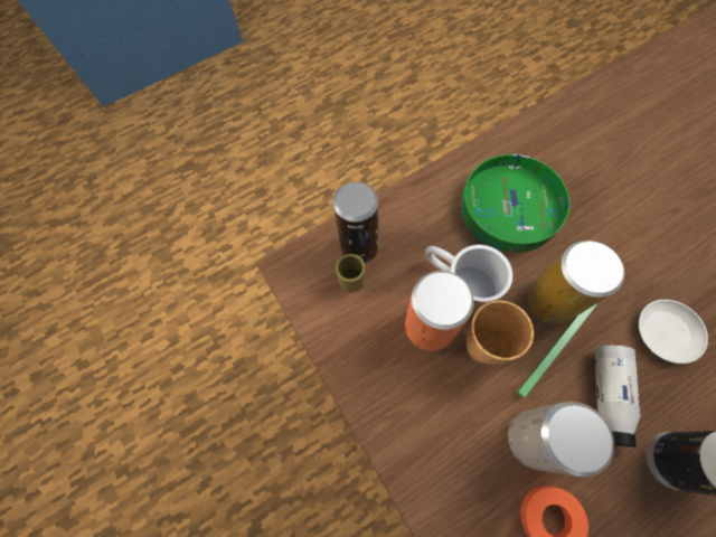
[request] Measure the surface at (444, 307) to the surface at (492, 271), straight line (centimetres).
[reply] 15.3 centimetres.
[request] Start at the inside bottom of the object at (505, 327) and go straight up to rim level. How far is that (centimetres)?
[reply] 8.7 centimetres.
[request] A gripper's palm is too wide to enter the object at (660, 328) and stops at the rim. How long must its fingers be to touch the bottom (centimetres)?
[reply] 1.2 centimetres.
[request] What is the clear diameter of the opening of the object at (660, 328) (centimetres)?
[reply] 7.9 centimetres.
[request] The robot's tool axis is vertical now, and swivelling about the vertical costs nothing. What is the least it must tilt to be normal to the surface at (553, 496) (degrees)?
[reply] 0°.
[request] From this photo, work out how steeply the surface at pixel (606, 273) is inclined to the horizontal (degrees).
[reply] 0°.
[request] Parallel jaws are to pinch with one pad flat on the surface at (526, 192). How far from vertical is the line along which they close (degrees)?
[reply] 0°.
